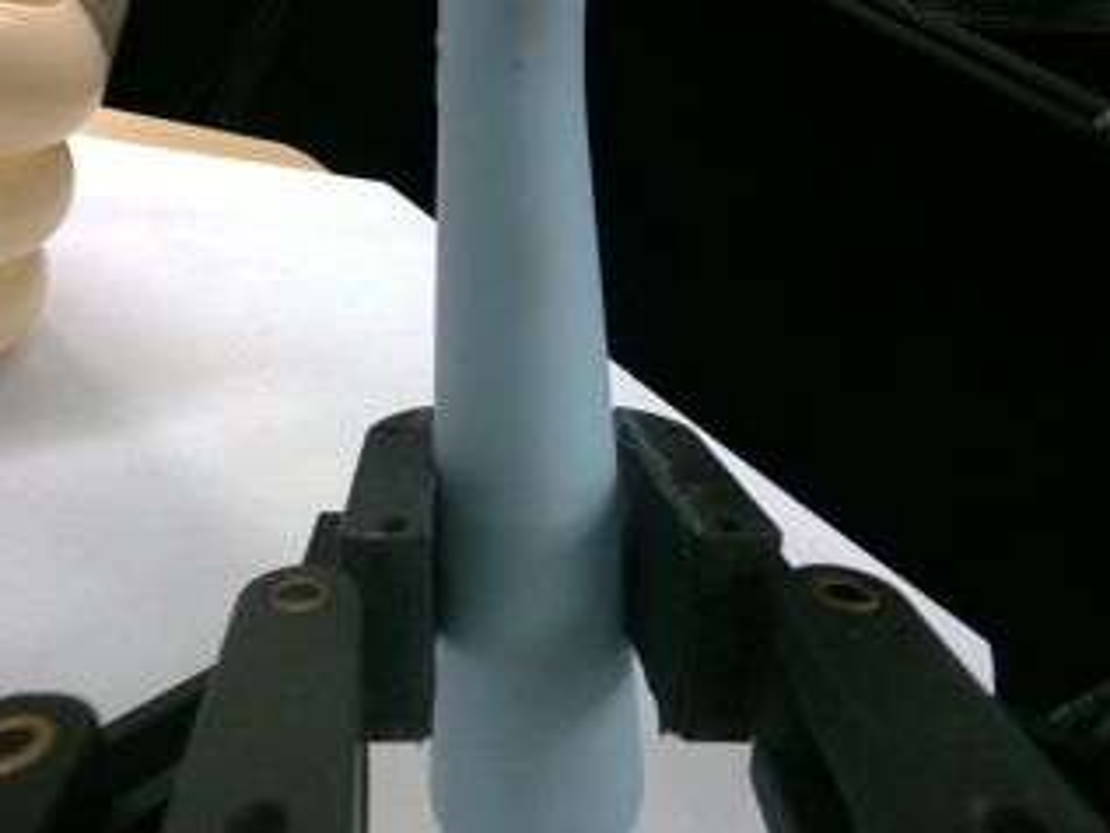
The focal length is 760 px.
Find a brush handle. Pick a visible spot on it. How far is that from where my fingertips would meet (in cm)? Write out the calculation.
Where the fingertips would meet: at (527, 470), depth ≈ 11.4 cm
Brush handle: at (537, 747), depth ≈ 8.9 cm
Ahead = object depth - fingertip depth = 8.9 - 11.4 = -2.5 cm
Right of the fingertips ≈ -0.1 cm
Down from the fingertips ≈ 3.1 cm
Straight-line distance = √(ahead² + right² + down²) = √((-2.5)² + (-0.1)² + 3.1²) = 4.0 cm
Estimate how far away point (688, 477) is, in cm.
8.8
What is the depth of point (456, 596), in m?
0.091
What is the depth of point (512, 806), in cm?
8.9
